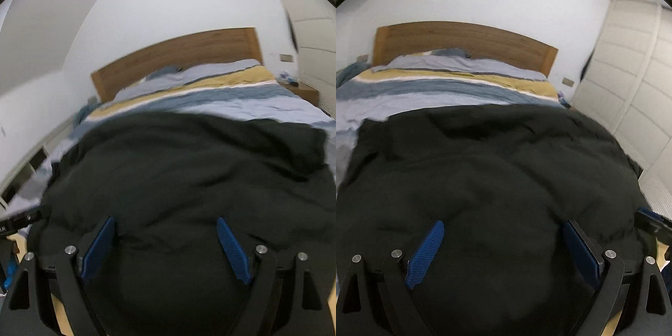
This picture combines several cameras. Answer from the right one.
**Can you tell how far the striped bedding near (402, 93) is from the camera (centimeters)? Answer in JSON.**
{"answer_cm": 58.6}

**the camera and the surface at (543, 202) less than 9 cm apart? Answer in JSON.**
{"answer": false}

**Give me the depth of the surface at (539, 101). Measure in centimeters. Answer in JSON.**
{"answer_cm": 100.3}

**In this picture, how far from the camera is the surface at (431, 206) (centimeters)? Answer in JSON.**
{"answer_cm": 11.5}

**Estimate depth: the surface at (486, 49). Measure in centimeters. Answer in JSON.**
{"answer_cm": 118.6}

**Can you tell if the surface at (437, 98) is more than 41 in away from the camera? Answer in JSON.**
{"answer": false}

